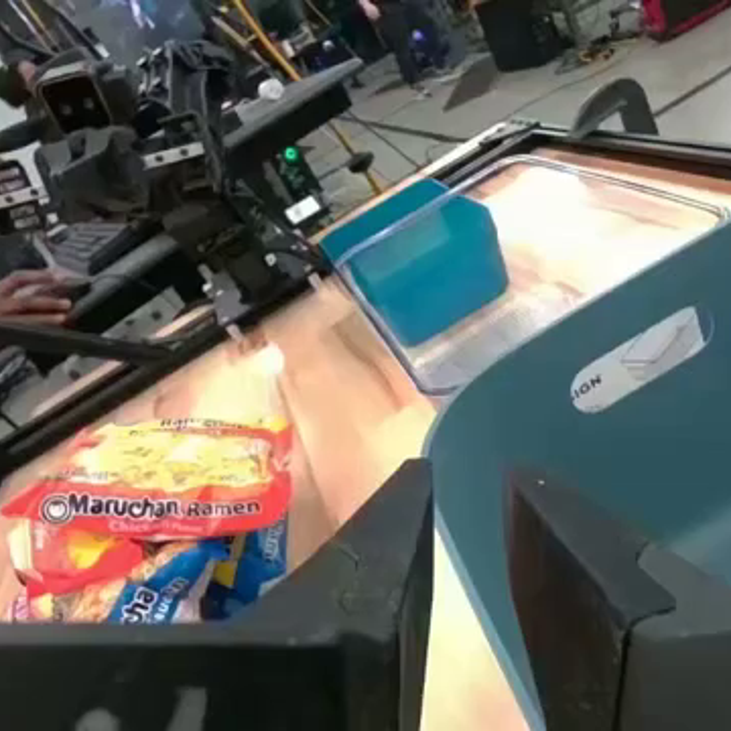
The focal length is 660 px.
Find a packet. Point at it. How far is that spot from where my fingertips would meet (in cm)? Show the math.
Where the fingertips would meet: pixel (477, 482), depth ~ 10.9 cm
Packet: pixel (175, 478), depth ~ 32.3 cm
Forward = object depth - fingertip depth = 32.3 - 10.9 = 21.4 cm
Right of the fingertips ~ -12.8 cm
Down from the fingertips ~ 3.5 cm
Distance = sqrt(forward**2 + right**2 + down**2) = sqrt(21.4**2 + (-12.8)**2 + 3.5**2) = 25.2 cm
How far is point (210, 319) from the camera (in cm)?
75.9
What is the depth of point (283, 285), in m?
0.739
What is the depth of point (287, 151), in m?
1.155
